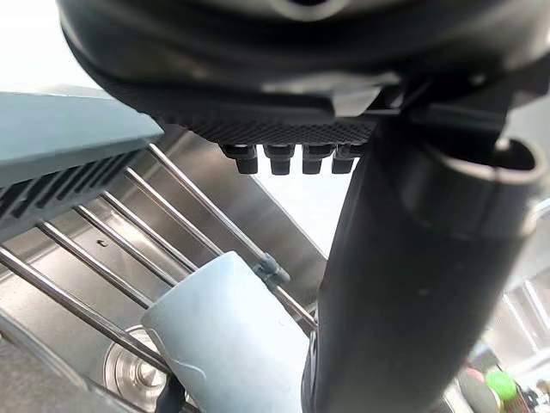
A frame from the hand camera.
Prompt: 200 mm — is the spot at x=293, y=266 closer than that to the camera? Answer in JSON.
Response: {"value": false}

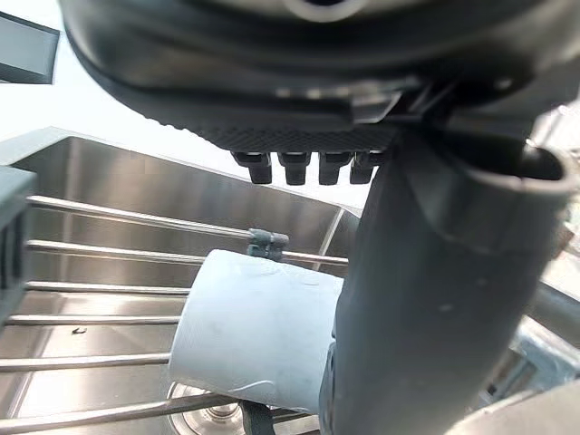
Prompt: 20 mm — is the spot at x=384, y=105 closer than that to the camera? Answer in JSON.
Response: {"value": false}

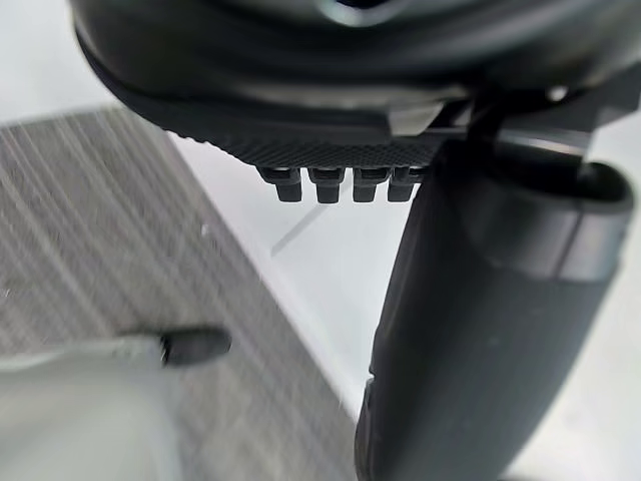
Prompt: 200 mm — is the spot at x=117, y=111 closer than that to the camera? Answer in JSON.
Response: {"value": false}

